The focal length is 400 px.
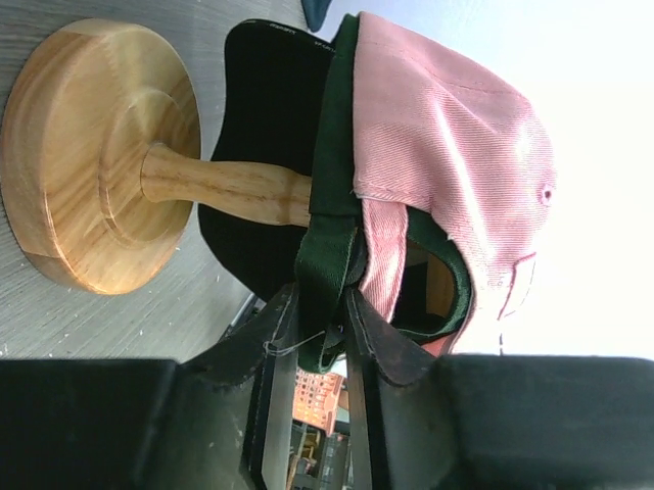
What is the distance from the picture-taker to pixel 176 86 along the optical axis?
255mm

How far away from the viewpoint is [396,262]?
153 millimetres

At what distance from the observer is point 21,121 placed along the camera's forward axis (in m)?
0.166

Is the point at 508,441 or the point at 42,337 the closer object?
the point at 508,441

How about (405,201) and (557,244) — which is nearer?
(405,201)

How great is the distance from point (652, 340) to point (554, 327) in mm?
188

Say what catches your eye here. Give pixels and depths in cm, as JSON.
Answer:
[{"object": "black cap", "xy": [261, 112], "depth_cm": 23.6}, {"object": "dark green cap", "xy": [332, 133], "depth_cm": 15.7}]

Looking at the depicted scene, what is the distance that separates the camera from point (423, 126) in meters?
0.151

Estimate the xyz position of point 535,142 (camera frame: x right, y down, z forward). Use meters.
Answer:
(0.090, -0.045, 0.171)

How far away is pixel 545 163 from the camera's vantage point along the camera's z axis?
171 millimetres

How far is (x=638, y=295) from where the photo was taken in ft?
2.573

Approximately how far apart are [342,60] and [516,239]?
0.105 m

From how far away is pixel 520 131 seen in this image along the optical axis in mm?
169

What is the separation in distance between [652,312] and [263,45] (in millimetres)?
928

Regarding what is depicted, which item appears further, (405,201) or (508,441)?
(405,201)

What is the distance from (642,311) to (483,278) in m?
0.859

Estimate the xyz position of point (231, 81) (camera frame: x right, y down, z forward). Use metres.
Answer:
(-0.056, -0.097, 0.233)

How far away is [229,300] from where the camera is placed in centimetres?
53.9
